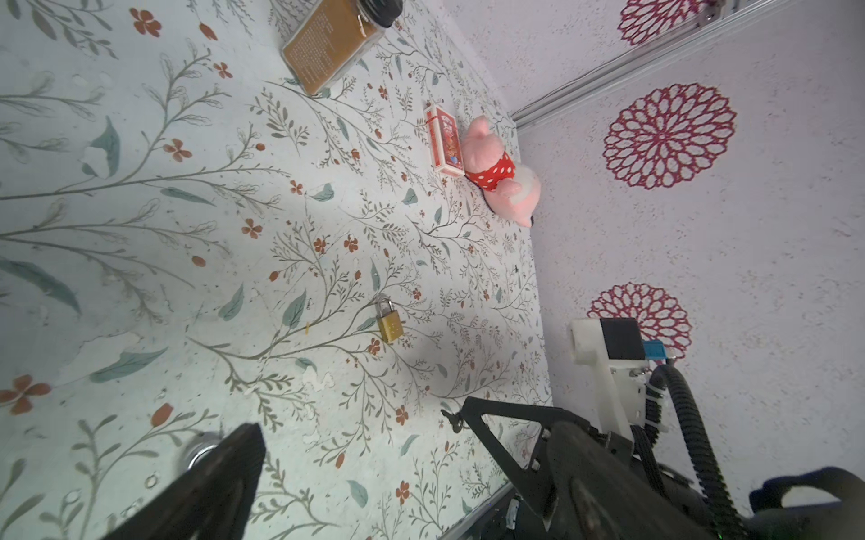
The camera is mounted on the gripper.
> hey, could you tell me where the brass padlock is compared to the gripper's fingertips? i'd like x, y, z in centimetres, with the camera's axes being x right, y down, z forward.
(-1.7, -0.4, 20.7)
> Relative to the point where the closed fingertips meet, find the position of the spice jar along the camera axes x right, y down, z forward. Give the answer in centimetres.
(-4.7, -22.5, 13.9)
